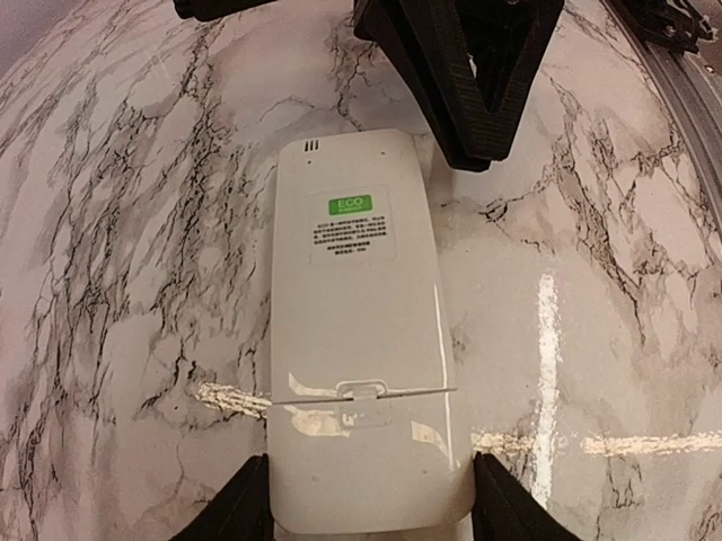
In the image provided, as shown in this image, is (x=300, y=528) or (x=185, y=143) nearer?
(x=300, y=528)

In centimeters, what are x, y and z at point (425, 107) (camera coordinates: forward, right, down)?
(12.5, 2.0, -6.1)

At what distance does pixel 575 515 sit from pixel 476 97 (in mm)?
142

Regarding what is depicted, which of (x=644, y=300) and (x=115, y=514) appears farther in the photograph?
(x=644, y=300)

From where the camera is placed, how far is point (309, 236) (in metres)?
0.12

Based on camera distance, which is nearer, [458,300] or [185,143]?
[458,300]

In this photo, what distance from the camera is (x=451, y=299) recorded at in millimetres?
132

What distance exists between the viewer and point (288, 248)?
4.88 inches

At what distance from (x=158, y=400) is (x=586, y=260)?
0.17 metres

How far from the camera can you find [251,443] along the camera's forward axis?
0.375 feet

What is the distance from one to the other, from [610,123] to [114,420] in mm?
276

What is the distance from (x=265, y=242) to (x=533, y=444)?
12.2 centimetres

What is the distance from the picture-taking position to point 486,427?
113 millimetres

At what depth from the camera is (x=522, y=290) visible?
0.13 metres

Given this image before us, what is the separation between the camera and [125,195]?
0.17 meters

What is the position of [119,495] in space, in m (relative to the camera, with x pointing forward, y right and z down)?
(0.105, -0.093, 0.081)

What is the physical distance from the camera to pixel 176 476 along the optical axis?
0.358 feet

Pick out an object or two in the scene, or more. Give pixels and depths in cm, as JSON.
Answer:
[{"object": "green sticker", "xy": [351, 206], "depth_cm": 12.9}]
